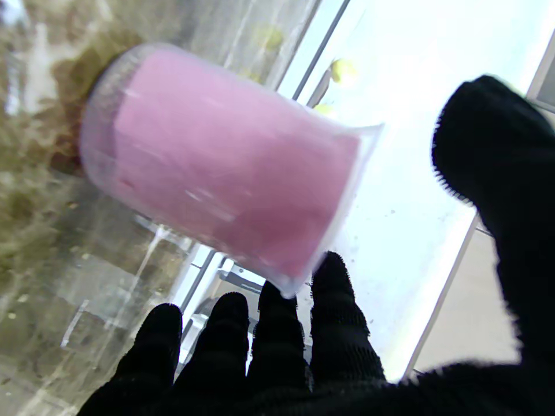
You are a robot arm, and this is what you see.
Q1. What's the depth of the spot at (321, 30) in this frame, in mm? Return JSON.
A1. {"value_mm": 473}

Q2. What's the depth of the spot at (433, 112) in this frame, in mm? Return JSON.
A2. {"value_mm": 503}

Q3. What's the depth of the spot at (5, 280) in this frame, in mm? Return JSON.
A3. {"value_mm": 96}

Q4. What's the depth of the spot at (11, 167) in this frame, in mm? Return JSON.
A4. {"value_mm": 79}

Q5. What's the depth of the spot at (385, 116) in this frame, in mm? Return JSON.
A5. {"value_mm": 503}

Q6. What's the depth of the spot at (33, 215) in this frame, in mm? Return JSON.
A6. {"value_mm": 95}

